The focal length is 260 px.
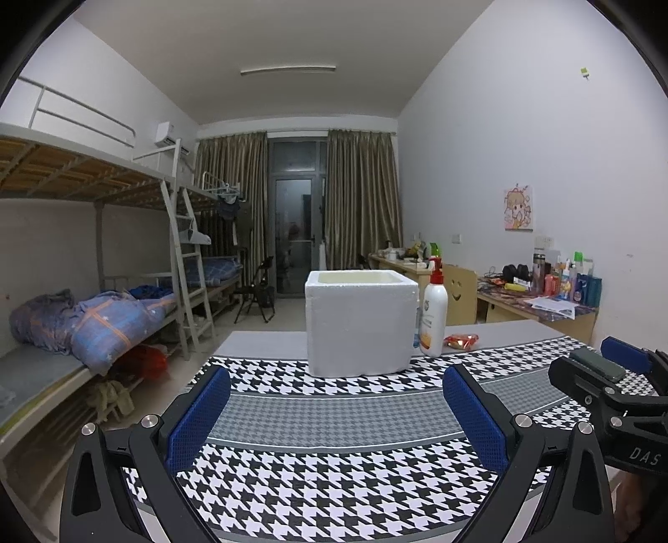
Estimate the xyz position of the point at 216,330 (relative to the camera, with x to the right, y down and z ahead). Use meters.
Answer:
(-1.317, 0.438, 2.609)

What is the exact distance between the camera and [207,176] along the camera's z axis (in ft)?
11.341

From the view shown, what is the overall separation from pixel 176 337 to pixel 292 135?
3.400 metres

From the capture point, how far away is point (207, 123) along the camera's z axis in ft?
10.849

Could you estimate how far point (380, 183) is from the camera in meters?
3.768

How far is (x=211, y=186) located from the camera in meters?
3.474

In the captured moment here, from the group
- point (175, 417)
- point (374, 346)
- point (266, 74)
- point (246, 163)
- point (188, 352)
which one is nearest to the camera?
point (175, 417)

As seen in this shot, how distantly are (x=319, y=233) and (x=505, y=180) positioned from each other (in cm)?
297.2

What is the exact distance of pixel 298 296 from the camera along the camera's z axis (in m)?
4.177

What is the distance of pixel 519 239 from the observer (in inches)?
55.48

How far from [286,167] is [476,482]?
4308 mm

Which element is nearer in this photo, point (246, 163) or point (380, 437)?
point (380, 437)

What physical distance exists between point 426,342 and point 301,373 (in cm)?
25.2

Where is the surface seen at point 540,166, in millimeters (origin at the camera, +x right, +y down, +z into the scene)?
(1273, -773, 1080)

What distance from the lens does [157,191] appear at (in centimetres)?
172.2

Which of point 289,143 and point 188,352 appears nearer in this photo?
point 188,352

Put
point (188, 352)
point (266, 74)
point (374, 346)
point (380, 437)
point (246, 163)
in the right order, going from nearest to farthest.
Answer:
point (380, 437) < point (374, 346) < point (188, 352) < point (266, 74) < point (246, 163)

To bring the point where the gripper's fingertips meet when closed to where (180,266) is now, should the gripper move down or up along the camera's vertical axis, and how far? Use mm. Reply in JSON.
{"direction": "up", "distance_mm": 208}

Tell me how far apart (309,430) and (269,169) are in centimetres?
417.5

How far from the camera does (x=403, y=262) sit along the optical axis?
2.573 meters

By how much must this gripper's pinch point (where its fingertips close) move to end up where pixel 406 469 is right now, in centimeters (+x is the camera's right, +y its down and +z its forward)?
(7.4, 15.3, 8.6)

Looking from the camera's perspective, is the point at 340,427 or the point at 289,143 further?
the point at 289,143

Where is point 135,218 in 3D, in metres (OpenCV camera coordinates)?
(-2.286, -0.824, 2.186)

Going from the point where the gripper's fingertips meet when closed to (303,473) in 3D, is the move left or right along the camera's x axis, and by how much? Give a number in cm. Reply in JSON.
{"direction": "left", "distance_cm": 3.4}

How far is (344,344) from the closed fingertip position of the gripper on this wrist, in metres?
0.278

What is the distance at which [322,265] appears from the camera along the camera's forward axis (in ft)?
13.157

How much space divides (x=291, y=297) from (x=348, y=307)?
385.7 centimetres
